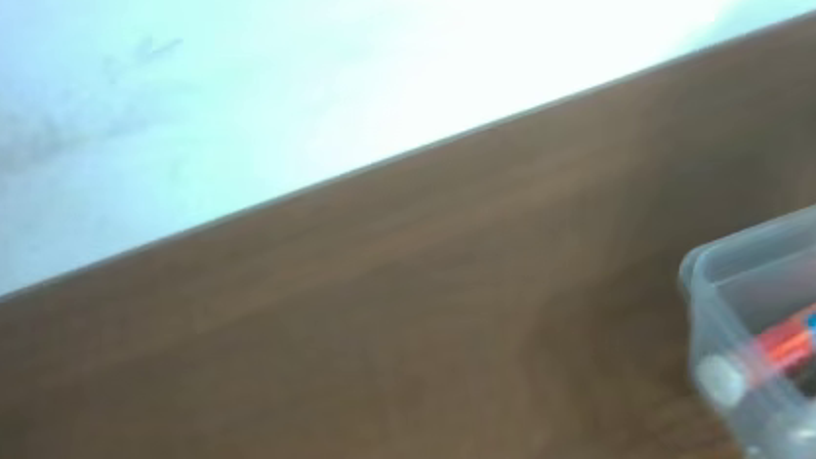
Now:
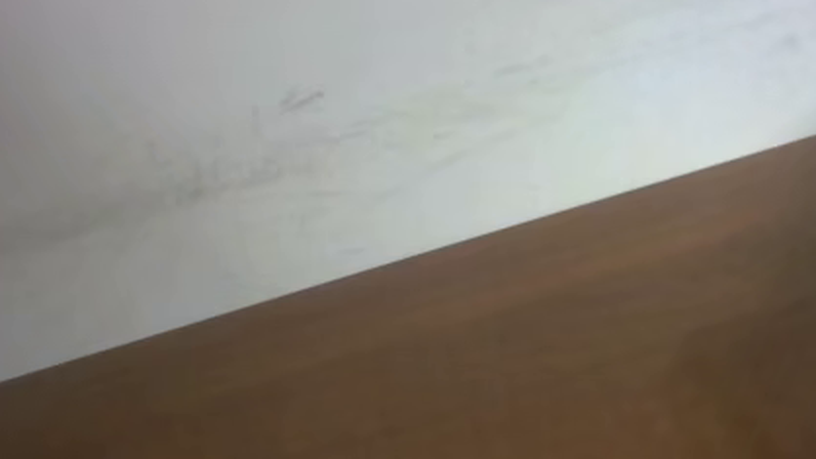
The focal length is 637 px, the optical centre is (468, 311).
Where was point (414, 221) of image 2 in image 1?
[287, 160]
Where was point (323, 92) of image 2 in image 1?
[177, 40]
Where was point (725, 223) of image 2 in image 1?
[576, 171]
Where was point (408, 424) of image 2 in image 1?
[312, 395]
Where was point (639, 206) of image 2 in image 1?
[502, 142]
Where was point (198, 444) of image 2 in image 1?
[113, 419]
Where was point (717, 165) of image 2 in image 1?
[573, 93]
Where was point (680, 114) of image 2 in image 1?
[540, 48]
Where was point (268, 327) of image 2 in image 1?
[151, 278]
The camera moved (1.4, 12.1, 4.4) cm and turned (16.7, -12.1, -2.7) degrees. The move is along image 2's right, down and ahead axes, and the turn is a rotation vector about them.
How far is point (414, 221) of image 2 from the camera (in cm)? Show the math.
In image 1: (287, 160)
Lens distortion: small
Corrected for the turn = (287, 160) rotated by (-16.7, 12.1, 2.7) degrees = (432, 346)
Parallax in y = 346 − 221 = 125 px
Pixels from centre = 346 − 311 = 35 px
Depth = (focal length × move down − pixels from centre × move ahead) ÷ parallax = (637 × 12.1 − 35 × 4.4) ÷ 125 = (7707.7 − 154) ÷ 125 = 7553.7 ÷ 125 = 60.4 cm
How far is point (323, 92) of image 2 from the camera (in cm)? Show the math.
In image 1: (177, 40)
Lens distortion: small
Corrected for the turn = (177, 40) rotated by (-16.7, 12.1, 2.7) degrees = (350, 242)
Parallax in y = 242 − 92 = 150 px
Pixels from centre = 242 − 311 = -69 px
Depth = (focal length × move down − pixels from centre × move ahead) ÷ parallax = (637 × 12.1 − (-69) × 4.4) ÷ 150 = (7707.7 − (-303.6)) ÷ 150 = 8011.3 ÷ 150 = 53.4 cm
